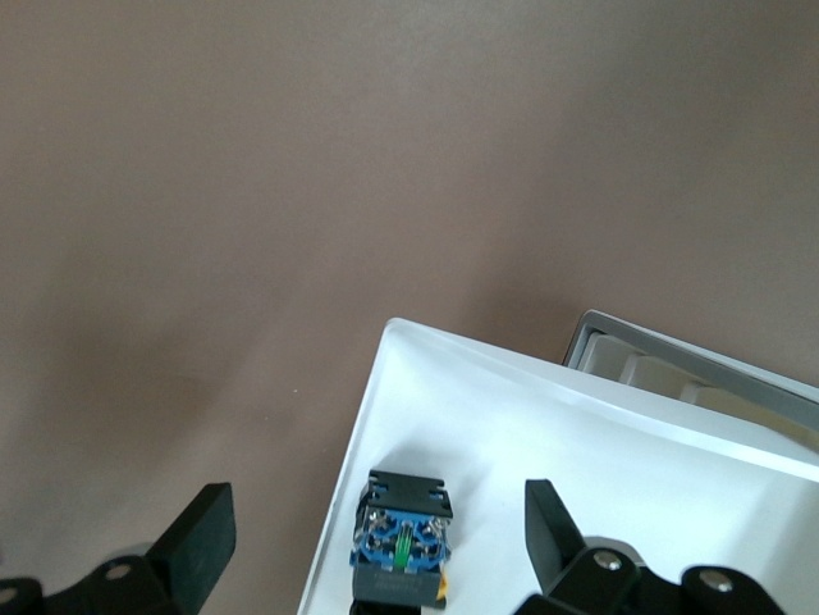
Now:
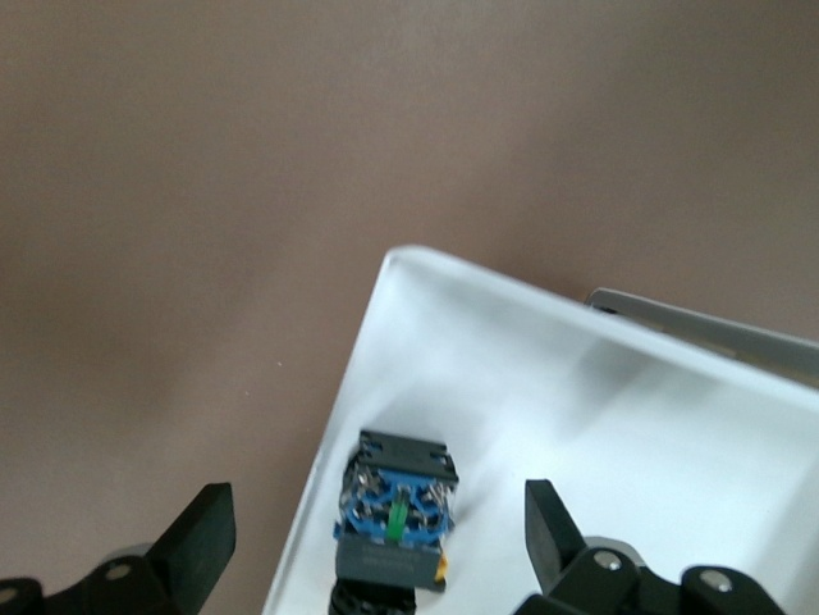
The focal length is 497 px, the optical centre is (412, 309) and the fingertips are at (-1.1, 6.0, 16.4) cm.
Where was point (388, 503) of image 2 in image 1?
[394, 536]
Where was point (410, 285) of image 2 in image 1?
[408, 350]
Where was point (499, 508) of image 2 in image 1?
[494, 531]
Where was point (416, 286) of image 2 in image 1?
[414, 351]
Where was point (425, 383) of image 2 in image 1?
[424, 429]
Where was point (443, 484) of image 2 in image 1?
[440, 520]
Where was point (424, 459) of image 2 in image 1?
[424, 497]
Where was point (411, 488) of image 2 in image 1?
[413, 524]
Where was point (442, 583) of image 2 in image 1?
[443, 601]
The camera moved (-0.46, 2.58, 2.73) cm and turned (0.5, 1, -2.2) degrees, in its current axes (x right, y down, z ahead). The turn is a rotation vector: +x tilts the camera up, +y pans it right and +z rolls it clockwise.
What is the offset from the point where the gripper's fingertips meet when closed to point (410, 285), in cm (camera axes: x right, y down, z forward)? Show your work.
In image 1: (408, 350)
Lens distortion: small
Without the rotation = (408, 350) rotated by (-0.5, -1, 2.2) degrees = (398, 354)
Parallax in y = 354 - 285 = 69 px
Pixels from centre = 354 - 309 = 45 px
Depth = (focal length · move down - pixels from centre · move ahead) / parallax = (497 · 2.58 - 45 · 2.73) / 69 = (1282.26 - 122.85) / 69 = 1159.41 / 69 = 16.8 cm
Right of the camera = (x - centre x) · depth / focal length = (410 - 412) · 16.8 / 497 = -0.1 cm
Down from the camera = (y - centre y) · depth / focal length = (285 - 309) · 16.8 / 497 = -0.8 cm
Offset = (right, down, depth) - fingertips = (-0.1, -0.8, 16.8) - (-1.1, 6.0, 16.4) = (1.0, -6.8, 0.4) cm
Between the fingers? no
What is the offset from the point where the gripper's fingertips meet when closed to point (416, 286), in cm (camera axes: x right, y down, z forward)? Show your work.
In image 1: (414, 351)
Lens distortion: small
Without the rotation = (414, 351) rotated by (-0.5, -1, 2.2) degrees = (404, 355)
Parallax in y = 355 - 286 = 69 px
Pixels from centre = 355 - 309 = 46 px
Depth = (focal length · move down - pixels from centre · move ahead) / parallax = (497 · 2.58 - 46 · 2.73) / 69 = (1282.26 - 125.58) / 69 = 1156.68 / 69 = 16.8 cm
Right of the camera = (x - centre x) · depth / focal length = (416 - 412) · 16.8 / 497 = 0.1 cm
Down from the camera = (y - centre y) · depth / focal length = (286 - 309) · 16.8 / 497 = -0.8 cm
Offset = (right, down, depth) - fingertips = (0.1, -0.8, 16.8) - (-1.1, 6.0, 16.4) = (1.2, -6.8, 0.4) cm
Between the fingers? no
